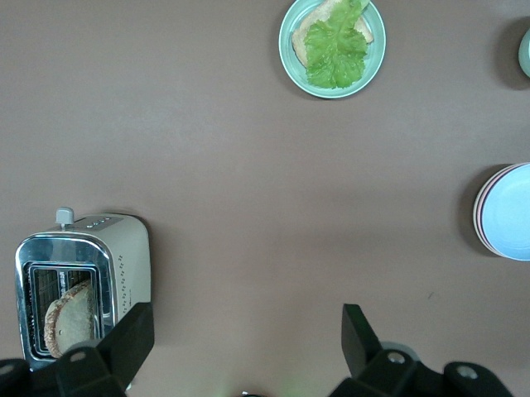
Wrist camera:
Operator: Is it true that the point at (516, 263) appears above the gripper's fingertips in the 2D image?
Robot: Yes.
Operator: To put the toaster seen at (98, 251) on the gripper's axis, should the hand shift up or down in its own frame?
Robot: Go down.
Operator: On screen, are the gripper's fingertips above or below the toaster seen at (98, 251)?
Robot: The gripper's fingertips appear below the toaster seen at (98, 251) in the picture.
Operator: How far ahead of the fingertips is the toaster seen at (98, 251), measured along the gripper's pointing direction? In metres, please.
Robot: About 0.327m along the axis.
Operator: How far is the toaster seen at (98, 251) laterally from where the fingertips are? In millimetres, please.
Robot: Should be 253mm left.
